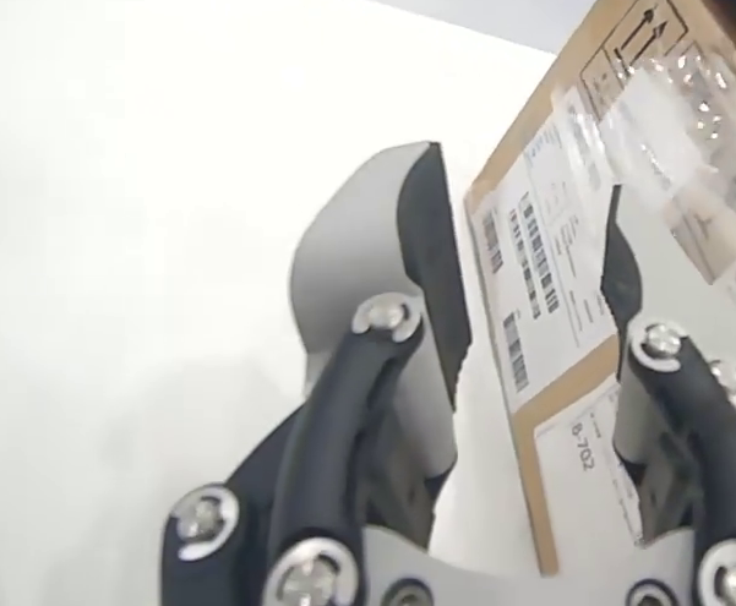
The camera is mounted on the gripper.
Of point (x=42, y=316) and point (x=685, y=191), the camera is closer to point (x=685, y=191).
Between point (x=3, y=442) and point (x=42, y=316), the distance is 40 millimeters.
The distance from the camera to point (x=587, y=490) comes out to 194 millimeters.
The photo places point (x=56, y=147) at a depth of 246 millimeters.
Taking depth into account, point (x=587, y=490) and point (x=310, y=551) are 150 millimeters apart.
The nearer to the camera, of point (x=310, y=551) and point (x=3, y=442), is point (x=310, y=551).
